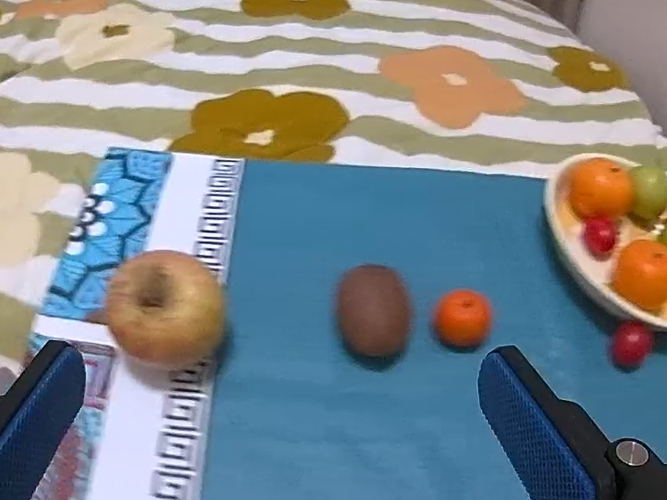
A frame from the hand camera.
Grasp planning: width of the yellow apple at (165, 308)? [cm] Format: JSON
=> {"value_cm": 7.0}
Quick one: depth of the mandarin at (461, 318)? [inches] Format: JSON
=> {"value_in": 11.5}
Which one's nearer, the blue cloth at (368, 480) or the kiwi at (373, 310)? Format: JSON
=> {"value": "blue cloth"}
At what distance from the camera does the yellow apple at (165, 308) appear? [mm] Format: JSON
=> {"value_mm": 260}
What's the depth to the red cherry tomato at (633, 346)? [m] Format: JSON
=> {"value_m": 0.275}
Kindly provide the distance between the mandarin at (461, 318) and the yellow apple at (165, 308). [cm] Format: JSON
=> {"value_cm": 18.1}
